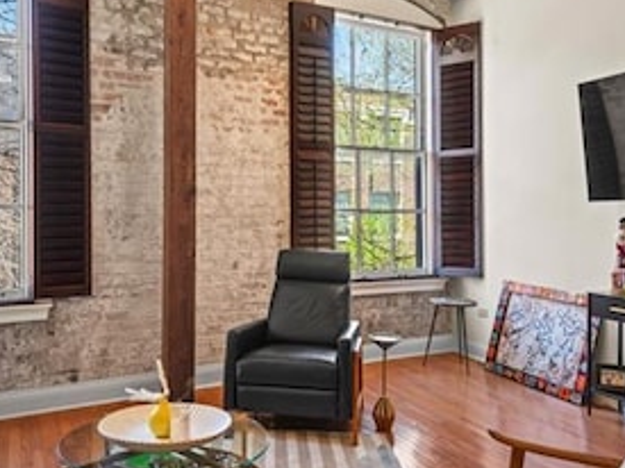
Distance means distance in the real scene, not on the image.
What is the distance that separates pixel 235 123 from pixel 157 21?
92cm

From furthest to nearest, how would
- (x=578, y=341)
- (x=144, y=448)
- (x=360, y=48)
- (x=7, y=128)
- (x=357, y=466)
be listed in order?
(x=360, y=48)
(x=578, y=341)
(x=7, y=128)
(x=357, y=466)
(x=144, y=448)

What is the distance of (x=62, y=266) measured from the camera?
12.9 ft

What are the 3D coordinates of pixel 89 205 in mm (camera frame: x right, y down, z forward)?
(-1514, -193, 4070)

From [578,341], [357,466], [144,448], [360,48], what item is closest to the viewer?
[144,448]

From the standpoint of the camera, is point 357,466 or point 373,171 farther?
point 373,171

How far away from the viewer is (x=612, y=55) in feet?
14.8

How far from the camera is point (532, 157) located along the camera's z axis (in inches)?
203

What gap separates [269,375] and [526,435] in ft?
5.19

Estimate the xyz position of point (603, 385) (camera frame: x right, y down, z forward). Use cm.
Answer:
(191, 101, 439)

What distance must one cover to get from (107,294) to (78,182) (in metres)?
0.78

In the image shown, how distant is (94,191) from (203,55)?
1.33 m

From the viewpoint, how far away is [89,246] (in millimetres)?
4060

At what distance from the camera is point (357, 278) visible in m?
5.47

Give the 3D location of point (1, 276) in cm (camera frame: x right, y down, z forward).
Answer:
(-202, 27, 385)

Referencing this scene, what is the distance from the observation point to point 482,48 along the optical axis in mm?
5602

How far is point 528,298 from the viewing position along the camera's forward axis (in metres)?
5.15

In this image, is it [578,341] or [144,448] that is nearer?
[144,448]

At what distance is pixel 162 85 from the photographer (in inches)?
170

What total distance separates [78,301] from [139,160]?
1055 mm

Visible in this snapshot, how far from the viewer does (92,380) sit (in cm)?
411

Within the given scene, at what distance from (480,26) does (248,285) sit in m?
3.04

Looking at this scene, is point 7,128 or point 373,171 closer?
point 7,128
